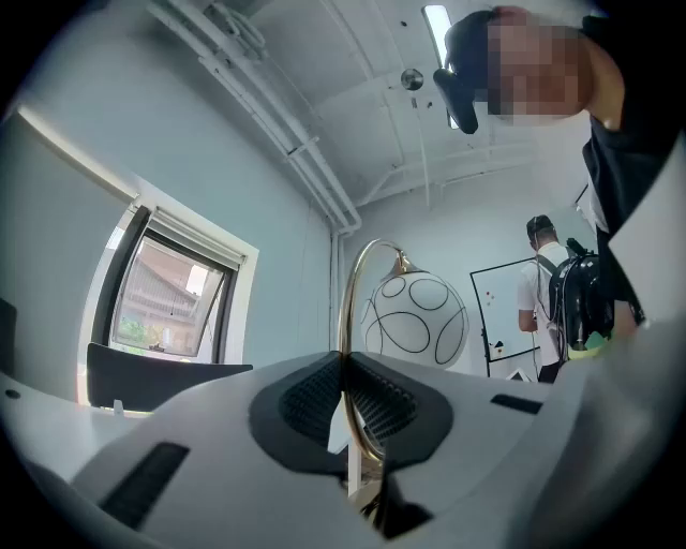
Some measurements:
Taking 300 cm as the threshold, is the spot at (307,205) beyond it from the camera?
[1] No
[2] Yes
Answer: 1
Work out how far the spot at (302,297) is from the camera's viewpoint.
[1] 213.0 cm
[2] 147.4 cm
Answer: 2
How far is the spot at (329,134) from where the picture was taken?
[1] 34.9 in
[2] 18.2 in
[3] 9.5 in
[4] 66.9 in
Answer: 4
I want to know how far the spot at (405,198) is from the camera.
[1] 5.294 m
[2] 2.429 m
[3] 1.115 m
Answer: 2
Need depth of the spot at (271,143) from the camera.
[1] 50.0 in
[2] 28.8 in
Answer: 1
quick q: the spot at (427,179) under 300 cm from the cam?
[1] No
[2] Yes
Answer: 2
